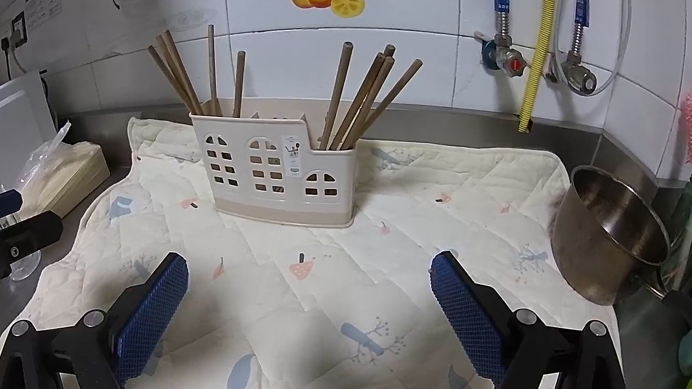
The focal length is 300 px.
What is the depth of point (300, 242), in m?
0.35
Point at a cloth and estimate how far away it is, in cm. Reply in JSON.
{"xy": [308, 351], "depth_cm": 22.9}
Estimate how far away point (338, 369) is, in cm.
21.1
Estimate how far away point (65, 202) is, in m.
0.41
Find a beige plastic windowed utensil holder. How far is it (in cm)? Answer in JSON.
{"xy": [265, 170], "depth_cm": 34.2}
